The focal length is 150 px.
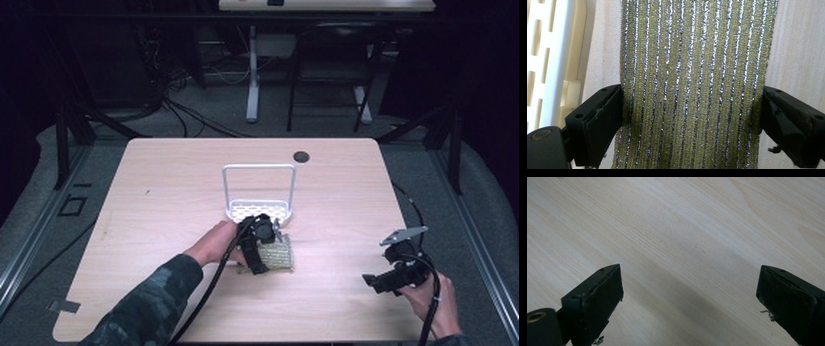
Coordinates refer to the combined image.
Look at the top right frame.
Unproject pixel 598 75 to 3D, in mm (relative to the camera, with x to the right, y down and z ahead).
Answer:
(-53, -6, 106)

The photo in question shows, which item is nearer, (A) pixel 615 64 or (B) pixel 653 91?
(B) pixel 653 91

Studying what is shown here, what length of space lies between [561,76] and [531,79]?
20mm

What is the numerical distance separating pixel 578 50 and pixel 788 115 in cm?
12.5

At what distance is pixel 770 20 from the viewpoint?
0.078 metres

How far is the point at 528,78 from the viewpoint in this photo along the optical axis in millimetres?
96

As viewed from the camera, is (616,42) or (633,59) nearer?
(633,59)

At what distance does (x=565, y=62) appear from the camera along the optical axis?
0.094 metres

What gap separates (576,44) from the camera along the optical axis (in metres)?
0.099

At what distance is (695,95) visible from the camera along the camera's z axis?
0.081 m

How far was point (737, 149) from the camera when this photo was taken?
0.083 metres

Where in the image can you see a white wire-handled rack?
(546, 52)

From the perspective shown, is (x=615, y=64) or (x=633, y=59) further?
(x=615, y=64)

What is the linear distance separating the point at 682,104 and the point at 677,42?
3.2 cm

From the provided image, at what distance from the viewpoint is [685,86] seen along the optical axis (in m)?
0.081

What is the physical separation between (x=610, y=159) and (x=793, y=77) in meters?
0.131

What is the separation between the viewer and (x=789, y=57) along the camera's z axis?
100mm

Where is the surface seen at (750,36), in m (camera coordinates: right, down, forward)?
(0.037, -0.024, 0.078)
